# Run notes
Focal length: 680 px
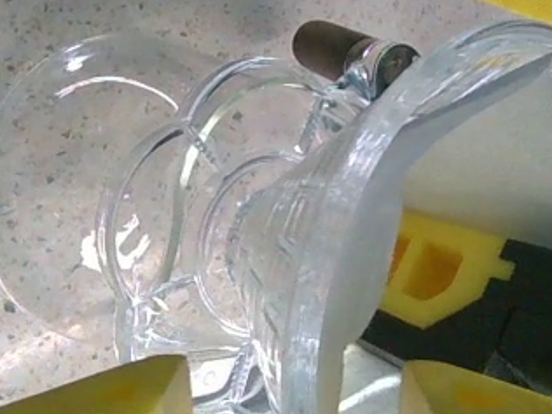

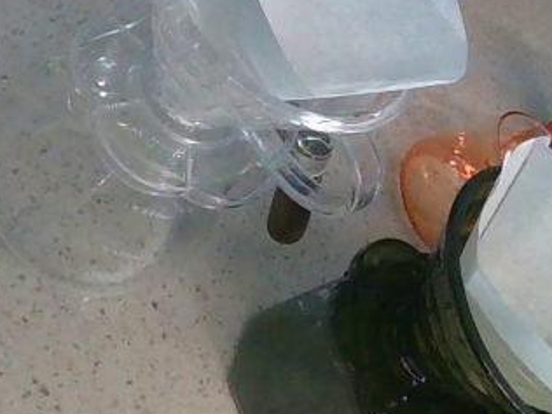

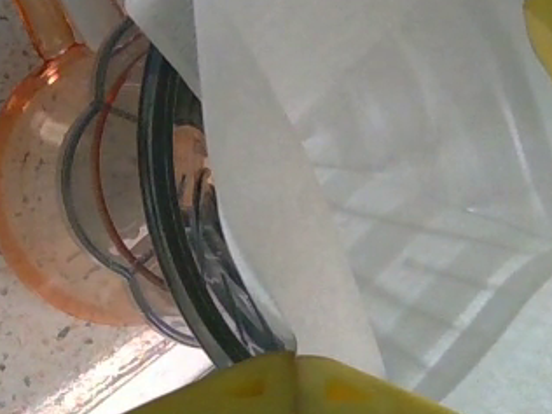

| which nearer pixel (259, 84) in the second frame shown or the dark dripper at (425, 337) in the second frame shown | pixel (259, 84) in the second frame shown |
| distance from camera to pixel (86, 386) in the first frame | 82 millimetres |
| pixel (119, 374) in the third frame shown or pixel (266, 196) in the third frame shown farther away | pixel (119, 374) in the third frame shown |
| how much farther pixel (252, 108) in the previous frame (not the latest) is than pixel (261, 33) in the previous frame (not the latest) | 28 millimetres |
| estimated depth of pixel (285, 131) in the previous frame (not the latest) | 236 millimetres |
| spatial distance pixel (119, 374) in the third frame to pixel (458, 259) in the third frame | 146 millimetres |
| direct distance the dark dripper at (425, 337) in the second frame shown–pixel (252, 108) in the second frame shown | 112 millimetres |
